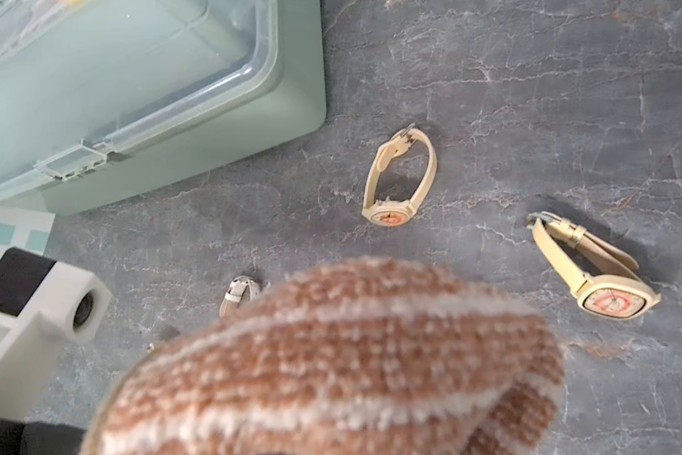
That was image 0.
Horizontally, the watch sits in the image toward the right.
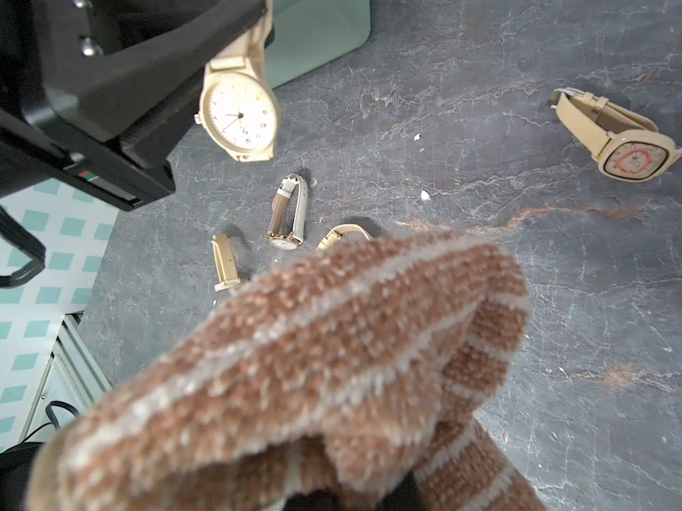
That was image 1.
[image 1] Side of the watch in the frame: right.
